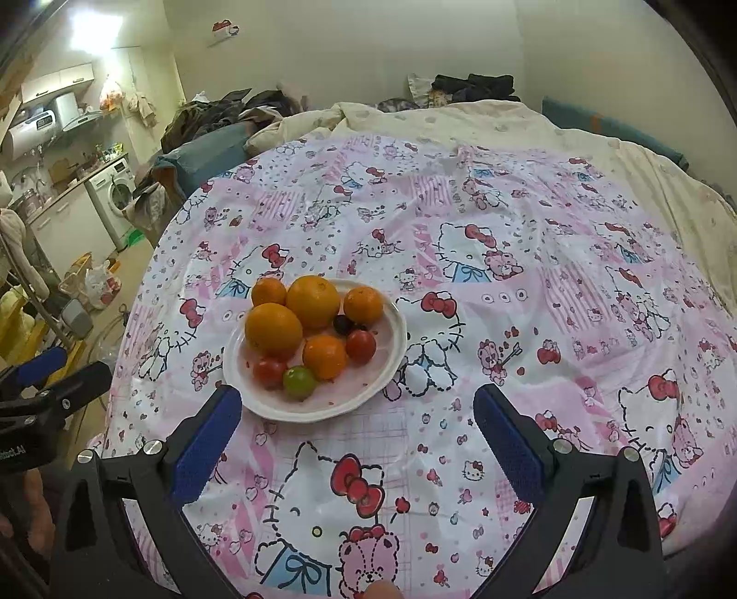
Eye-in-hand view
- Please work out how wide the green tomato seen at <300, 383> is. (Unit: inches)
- 1.2 in
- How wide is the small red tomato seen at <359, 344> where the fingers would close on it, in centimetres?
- 3.0 cm
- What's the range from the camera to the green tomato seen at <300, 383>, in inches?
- 10.0 in
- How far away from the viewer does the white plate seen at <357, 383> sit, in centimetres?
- 26.7 cm
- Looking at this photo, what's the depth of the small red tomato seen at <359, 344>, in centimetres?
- 27.8 cm
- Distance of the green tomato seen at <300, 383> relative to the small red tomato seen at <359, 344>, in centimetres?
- 6.9 cm
